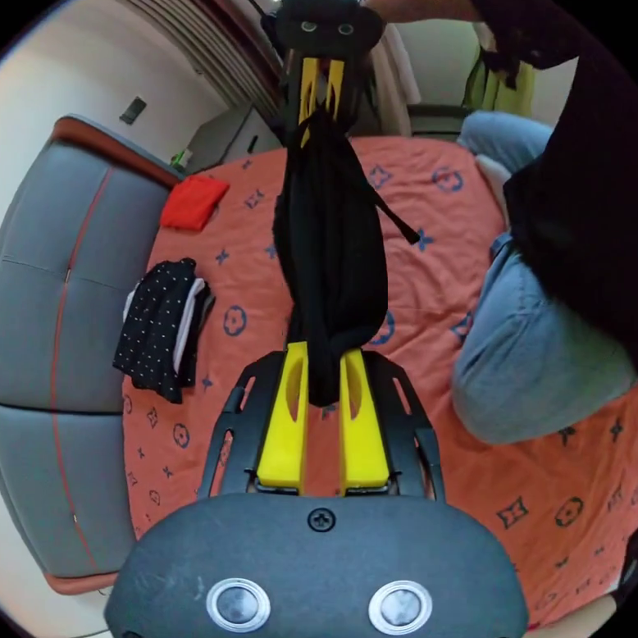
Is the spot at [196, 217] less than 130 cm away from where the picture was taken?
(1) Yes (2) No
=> 1
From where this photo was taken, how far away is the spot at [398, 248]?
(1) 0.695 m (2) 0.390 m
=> 2
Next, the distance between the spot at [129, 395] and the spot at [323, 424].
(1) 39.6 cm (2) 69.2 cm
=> 2
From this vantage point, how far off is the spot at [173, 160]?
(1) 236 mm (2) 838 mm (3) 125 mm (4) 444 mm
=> 2
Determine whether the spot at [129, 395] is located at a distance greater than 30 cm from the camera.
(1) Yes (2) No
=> 1
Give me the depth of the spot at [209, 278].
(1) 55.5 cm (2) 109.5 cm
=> 1
